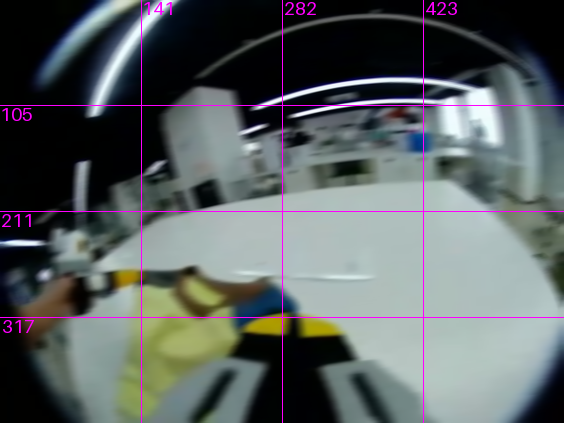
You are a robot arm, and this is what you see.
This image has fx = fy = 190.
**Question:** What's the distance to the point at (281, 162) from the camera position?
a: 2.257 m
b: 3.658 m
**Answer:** a

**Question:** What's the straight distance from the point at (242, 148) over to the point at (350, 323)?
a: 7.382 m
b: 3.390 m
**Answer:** b

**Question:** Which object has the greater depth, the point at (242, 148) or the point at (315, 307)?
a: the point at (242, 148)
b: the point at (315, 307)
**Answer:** a

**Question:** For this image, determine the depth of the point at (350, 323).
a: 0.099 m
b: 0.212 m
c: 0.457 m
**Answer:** b

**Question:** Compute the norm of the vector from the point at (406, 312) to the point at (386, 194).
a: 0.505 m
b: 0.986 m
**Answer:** a

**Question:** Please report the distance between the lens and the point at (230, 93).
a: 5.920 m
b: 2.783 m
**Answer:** b

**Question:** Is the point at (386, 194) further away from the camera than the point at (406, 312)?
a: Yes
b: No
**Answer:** a

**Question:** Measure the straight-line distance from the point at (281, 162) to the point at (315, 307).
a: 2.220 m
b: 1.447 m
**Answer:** a

